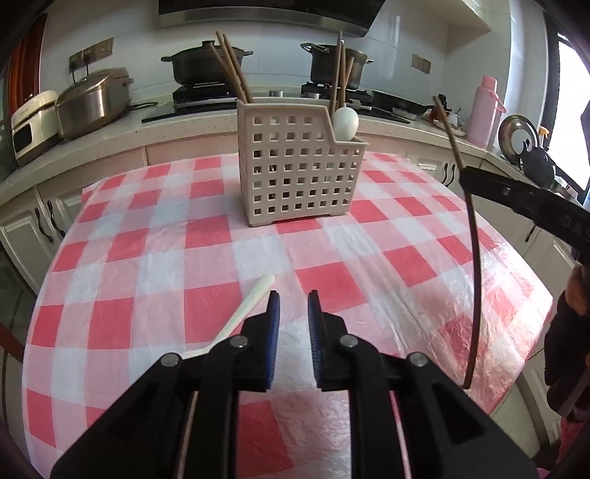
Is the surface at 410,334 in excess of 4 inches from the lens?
Yes.

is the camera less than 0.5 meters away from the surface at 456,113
No.

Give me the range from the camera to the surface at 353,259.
In camera coordinates, the surface at 353,259 has a depth of 248 millimeters.

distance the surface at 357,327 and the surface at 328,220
The surface at 328,220 lies at a distance from the surface at 357,327 of about 156 millimeters.

